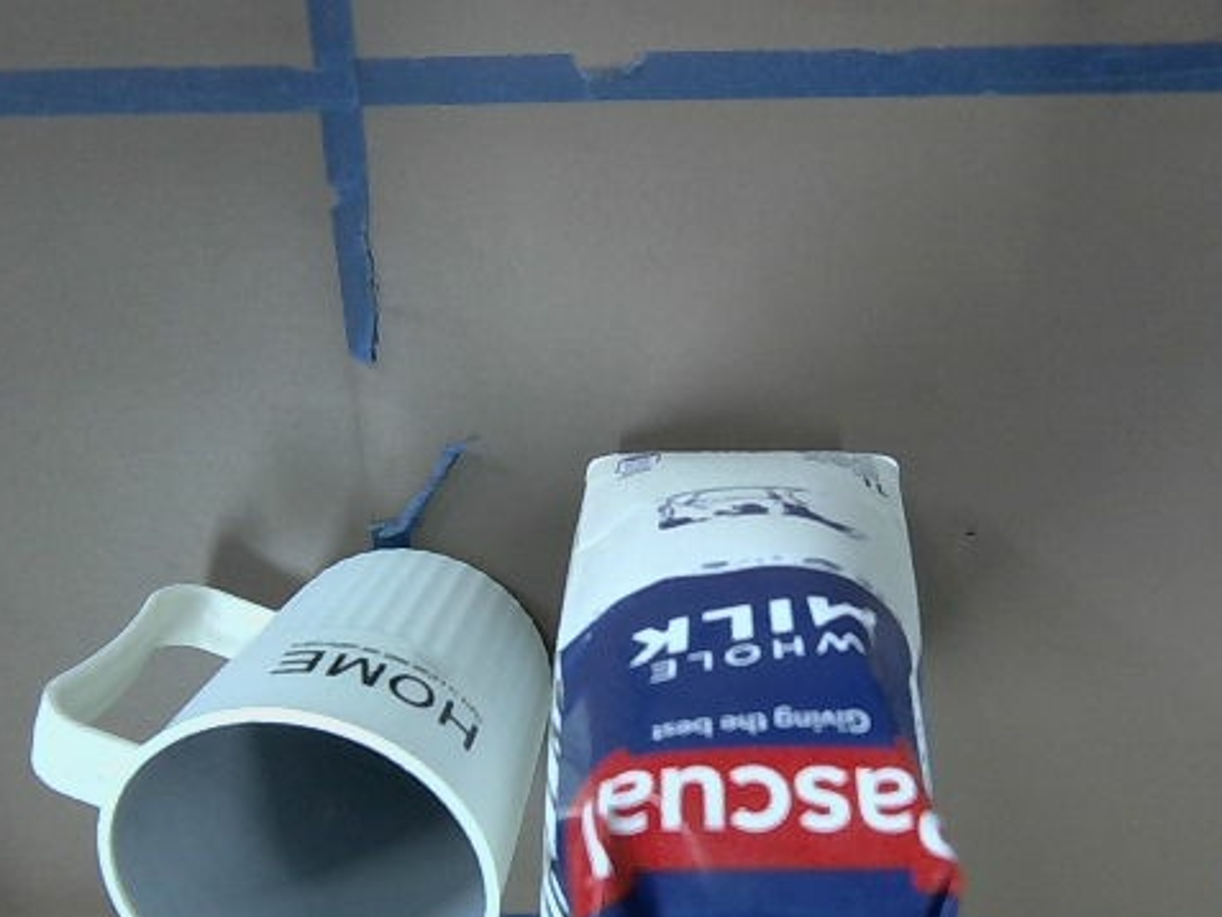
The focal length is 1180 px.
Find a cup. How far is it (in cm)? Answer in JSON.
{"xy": [303, 843], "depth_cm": 30.5}
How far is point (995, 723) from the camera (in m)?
0.328
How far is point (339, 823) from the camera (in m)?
0.314
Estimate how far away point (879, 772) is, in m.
0.143
